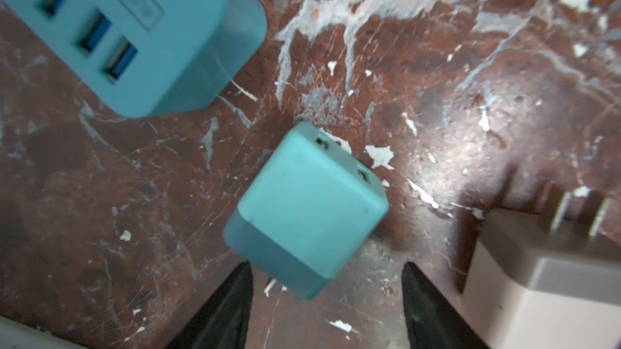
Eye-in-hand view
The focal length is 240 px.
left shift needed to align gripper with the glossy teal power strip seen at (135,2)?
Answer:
yes
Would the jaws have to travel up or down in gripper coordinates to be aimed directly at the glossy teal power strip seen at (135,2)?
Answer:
up
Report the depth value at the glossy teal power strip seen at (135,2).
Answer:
approx. 6.3 centimeters
